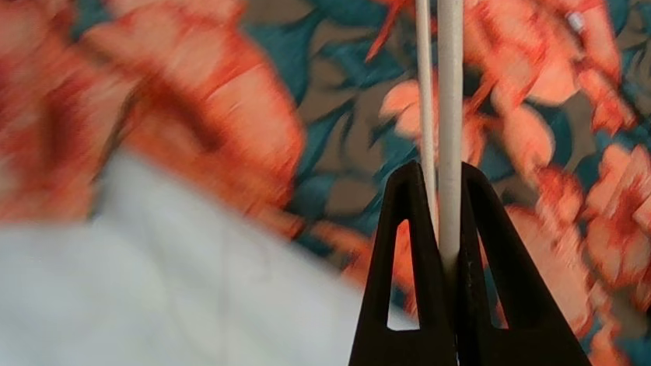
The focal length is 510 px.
| distance camera to the spot at x=221, y=347 | 24.0 cm. |
| the spot at x=120, y=254 distance from lens | 23.0 cm. |
| the spot at x=194, y=130 camera distance | 23.8 cm. |
